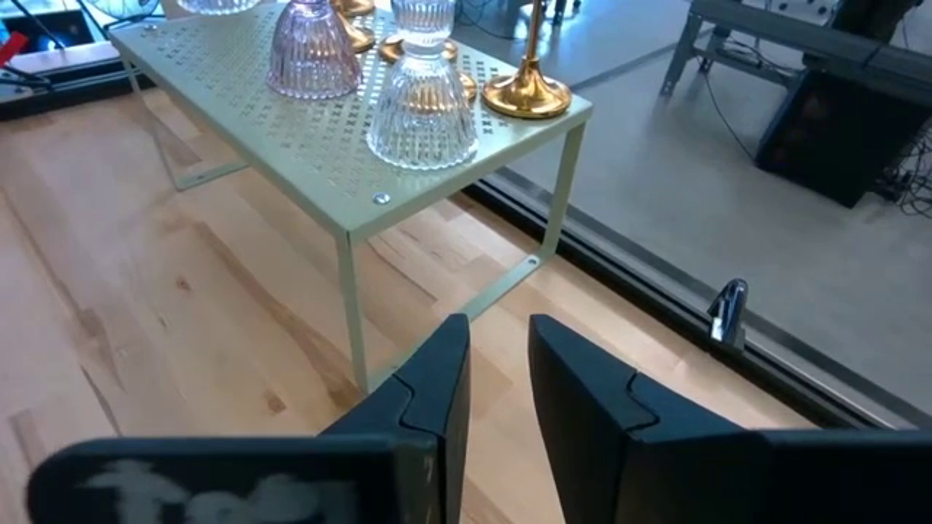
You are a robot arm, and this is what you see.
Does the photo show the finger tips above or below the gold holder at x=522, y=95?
Below.
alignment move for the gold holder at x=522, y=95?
3.0 cm to the right, 4.7 cm up.
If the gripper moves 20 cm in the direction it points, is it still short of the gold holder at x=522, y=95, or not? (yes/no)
Yes.
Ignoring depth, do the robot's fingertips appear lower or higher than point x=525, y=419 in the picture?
Higher.
